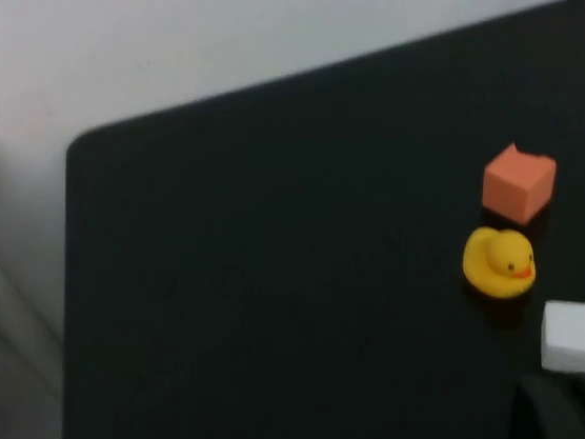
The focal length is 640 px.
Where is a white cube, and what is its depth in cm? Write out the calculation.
Location: (575, 335)
Edge pixels: (573, 372), (576, 303)
Size in the image = √((576 − 573)² + (372 − 303)²) = 69 px
True size ≈ 4.4 cm
Distance = focal length × true size / size in the image = 640 × 4.4 / 69 = 40.8 cm
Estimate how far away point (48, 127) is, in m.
0.640
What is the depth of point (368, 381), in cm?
42.0
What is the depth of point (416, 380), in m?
0.416
